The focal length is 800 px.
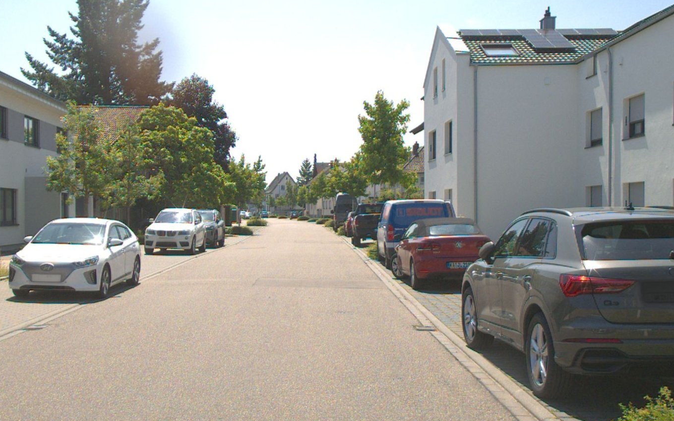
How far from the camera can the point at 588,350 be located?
638cm

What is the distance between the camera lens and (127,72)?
2730 inches

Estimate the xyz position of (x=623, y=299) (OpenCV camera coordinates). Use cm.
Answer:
(214, 64, 612)

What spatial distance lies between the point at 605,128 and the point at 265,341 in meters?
24.1

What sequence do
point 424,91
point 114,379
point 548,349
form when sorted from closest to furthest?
1. point 548,349
2. point 114,379
3. point 424,91

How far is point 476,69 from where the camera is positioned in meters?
33.5

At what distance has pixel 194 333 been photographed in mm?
10652

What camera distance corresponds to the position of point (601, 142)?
32294 millimetres

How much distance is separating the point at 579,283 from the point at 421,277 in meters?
10.3

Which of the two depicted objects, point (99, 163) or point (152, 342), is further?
point (99, 163)

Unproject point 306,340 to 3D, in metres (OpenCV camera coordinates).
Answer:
(-0.38, 1.56, 10.05)

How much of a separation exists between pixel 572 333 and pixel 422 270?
9862mm

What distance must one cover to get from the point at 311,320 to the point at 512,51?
2542 centimetres

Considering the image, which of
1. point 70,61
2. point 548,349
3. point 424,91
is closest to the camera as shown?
point 548,349

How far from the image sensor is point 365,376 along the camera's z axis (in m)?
7.92

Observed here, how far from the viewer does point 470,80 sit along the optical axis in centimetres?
3364

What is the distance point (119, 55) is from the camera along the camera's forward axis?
6784 centimetres

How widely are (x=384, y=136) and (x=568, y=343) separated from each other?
22.2 meters

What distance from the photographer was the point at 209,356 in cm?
885

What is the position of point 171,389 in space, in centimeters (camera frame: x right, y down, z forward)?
(-150, 154, 715)

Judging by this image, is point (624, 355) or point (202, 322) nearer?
point (624, 355)

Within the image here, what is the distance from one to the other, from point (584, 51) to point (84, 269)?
87.5 ft

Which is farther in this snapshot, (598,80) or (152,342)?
(598,80)
